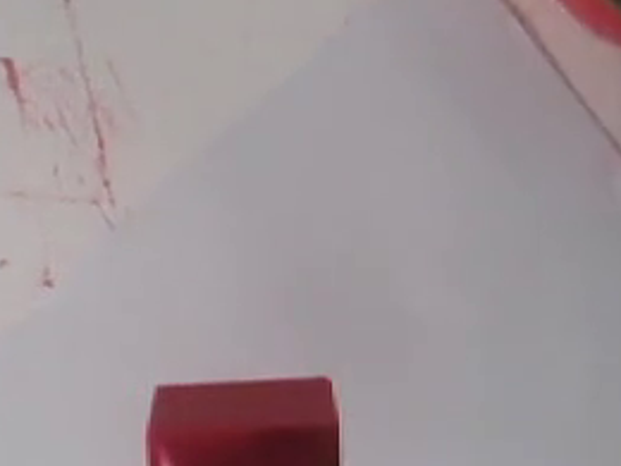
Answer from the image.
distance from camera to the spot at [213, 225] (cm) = 20.2
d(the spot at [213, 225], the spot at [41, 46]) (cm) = 4.2
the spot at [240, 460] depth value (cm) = 11.2
